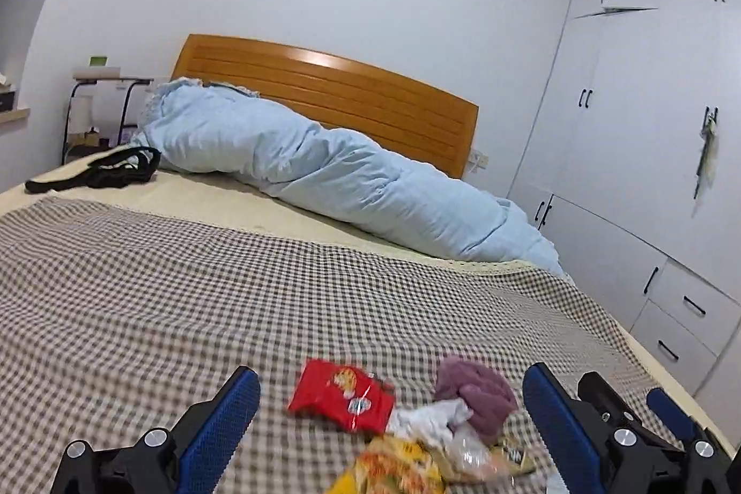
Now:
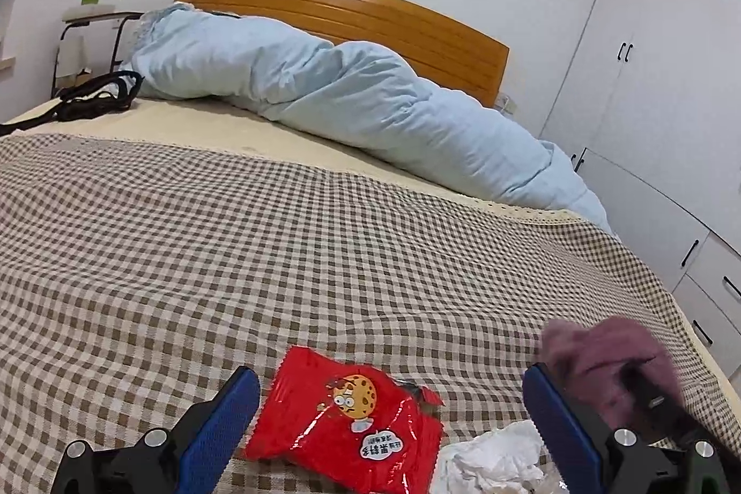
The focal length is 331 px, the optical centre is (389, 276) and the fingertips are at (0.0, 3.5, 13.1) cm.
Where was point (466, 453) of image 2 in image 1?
[403, 413]
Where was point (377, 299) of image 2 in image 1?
[358, 335]
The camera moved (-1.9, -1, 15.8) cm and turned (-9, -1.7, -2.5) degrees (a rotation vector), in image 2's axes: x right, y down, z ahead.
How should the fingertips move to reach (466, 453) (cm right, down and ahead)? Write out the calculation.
In image 1: (403, 413)
Lens distortion: too large to triangulate
Depth ≈ 15.5 cm
Right of the camera ≈ 4.1 cm
Down from the camera ≈ 9.4 cm
Offset = (right, down, depth) - fingertips = (4.1, 9.4, 15.5) - (0.0, 3.5, 13.1) = (4.1, 5.9, 2.4) cm
Would closing now pinch that exact spot? no
